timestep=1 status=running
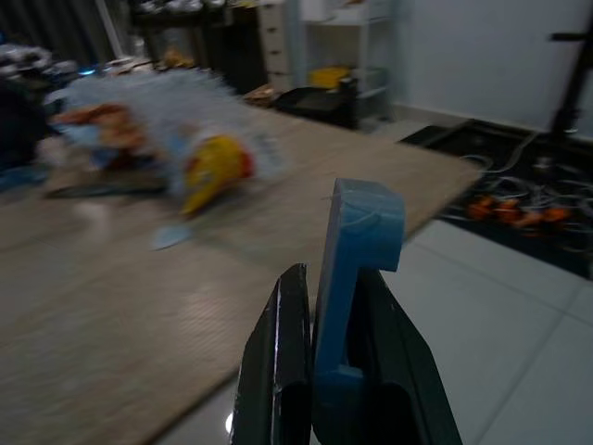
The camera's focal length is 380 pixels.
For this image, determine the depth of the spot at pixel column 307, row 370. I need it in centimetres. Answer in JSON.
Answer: {"answer_cm": 6.7}
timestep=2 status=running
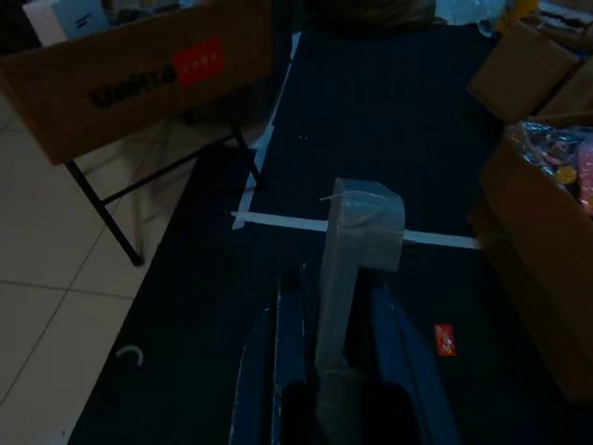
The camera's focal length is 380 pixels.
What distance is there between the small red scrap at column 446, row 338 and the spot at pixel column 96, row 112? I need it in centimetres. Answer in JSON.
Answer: {"answer_cm": 78.0}
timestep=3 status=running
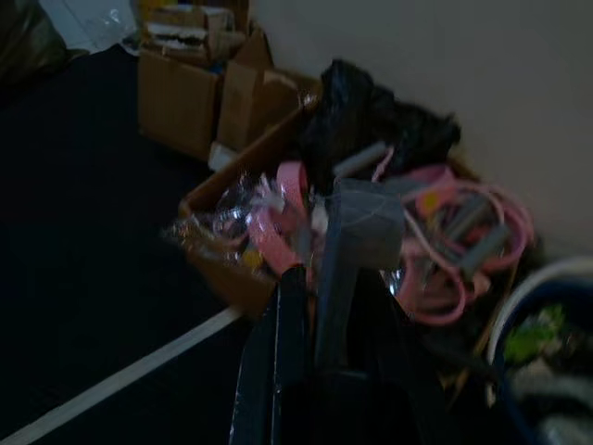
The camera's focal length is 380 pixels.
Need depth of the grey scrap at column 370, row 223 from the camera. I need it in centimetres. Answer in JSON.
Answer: {"answer_cm": 7.2}
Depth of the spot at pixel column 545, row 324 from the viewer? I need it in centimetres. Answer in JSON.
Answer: {"answer_cm": 55.0}
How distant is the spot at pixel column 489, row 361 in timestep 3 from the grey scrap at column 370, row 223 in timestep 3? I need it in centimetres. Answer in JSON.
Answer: {"answer_cm": 52.3}
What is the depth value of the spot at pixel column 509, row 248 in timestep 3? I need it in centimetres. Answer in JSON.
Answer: {"answer_cm": 55.7}
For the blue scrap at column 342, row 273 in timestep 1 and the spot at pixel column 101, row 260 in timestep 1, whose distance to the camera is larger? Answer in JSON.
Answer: {"answer": "spot at pixel column 101, row 260 in timestep 1"}
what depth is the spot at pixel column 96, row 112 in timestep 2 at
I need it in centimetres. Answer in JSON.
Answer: {"answer_cm": 59.2}
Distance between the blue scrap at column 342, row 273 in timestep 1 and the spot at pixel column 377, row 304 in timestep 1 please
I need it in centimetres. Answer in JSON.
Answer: {"answer_cm": 1.6}
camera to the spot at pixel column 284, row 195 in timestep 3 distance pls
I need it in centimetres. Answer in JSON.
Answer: {"answer_cm": 59.9}
